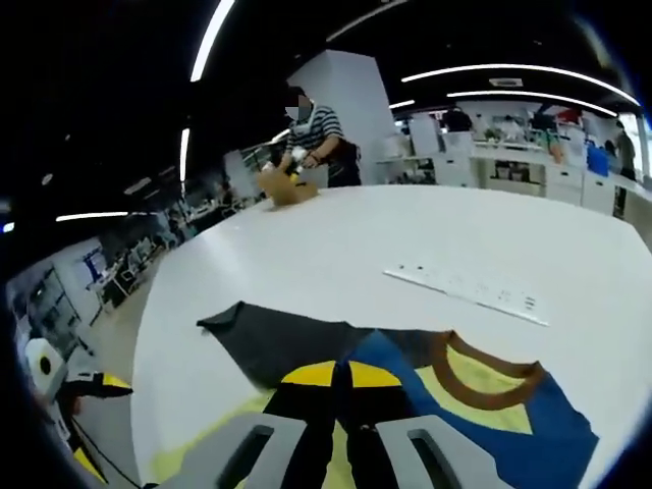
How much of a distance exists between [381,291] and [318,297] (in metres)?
0.110

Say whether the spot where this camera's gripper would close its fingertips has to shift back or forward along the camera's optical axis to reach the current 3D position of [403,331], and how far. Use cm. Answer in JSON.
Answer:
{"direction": "forward", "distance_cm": 13.1}

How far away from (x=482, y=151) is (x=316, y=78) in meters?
2.269

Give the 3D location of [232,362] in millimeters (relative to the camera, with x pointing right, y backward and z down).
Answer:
(-160, -280, 154)

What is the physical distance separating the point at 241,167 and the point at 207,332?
532.1cm

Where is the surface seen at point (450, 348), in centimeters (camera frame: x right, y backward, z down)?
(13.1, -21.0, 10.0)

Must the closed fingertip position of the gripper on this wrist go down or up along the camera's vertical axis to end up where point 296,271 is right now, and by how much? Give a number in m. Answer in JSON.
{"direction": "up", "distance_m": 0.034}

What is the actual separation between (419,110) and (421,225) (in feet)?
19.030

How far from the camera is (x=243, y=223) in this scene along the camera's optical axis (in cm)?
116.9

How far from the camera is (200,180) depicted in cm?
414.0

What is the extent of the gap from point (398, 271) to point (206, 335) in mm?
389

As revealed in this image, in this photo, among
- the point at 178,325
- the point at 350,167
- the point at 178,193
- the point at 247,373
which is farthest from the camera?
the point at 178,193

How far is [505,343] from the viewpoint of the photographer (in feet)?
0.611

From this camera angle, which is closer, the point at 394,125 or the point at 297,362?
the point at 297,362

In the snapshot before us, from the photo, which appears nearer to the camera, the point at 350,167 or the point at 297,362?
the point at 297,362

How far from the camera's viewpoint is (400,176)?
9.047 feet

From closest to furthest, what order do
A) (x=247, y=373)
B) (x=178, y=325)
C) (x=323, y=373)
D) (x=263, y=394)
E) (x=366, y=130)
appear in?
(x=323, y=373)
(x=263, y=394)
(x=247, y=373)
(x=178, y=325)
(x=366, y=130)

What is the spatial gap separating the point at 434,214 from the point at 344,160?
42.06 inches

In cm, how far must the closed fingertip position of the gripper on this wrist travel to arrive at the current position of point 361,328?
16.4

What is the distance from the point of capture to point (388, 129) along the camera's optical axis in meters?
2.644

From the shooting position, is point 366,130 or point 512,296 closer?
point 512,296

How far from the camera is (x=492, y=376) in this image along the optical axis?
0.158 m

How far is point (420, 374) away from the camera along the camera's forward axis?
0.651 ft

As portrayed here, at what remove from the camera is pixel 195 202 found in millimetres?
4196

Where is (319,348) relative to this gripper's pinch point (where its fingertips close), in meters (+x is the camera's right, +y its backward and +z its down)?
(-0.034, -0.144, 0.061)

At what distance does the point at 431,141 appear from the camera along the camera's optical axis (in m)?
1.820

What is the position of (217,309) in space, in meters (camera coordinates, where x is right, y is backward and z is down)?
(-0.267, -0.425, 0.106)
